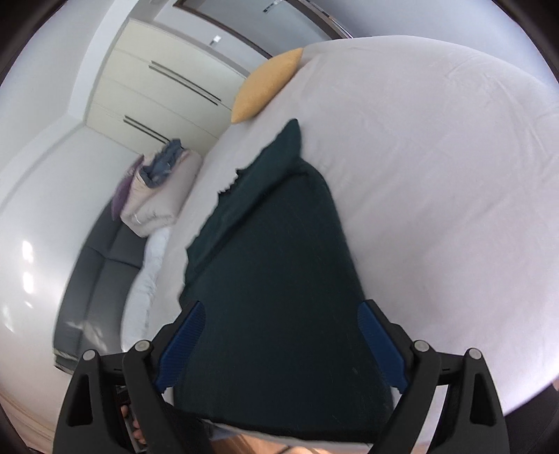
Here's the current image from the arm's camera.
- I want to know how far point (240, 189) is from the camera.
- 43.7 cm
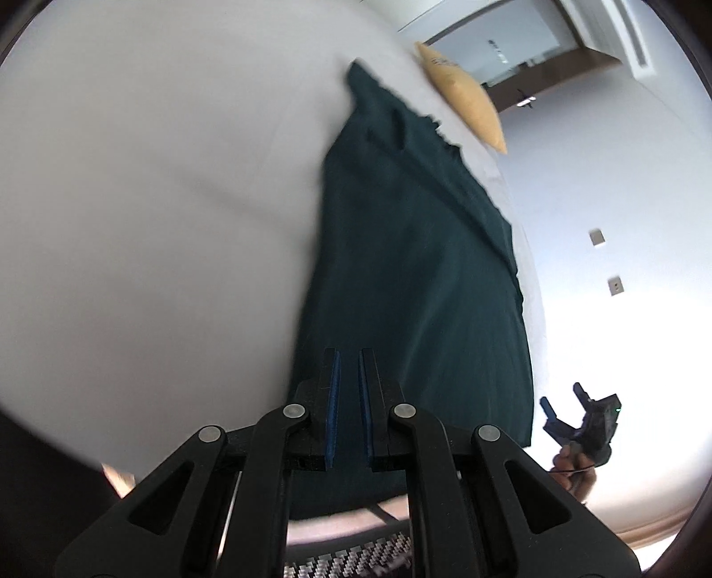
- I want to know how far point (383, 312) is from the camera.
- 20.5 cm
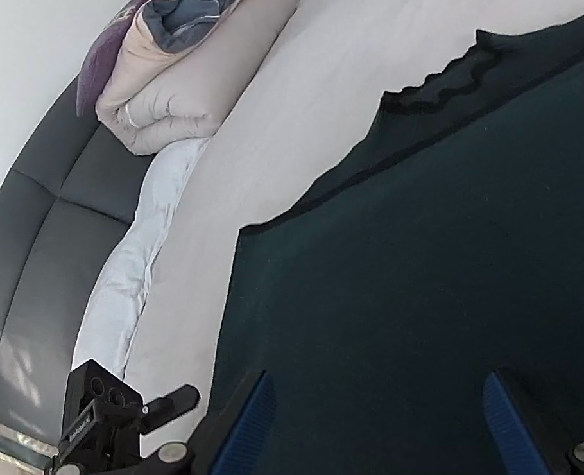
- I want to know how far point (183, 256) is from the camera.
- 71.2 cm
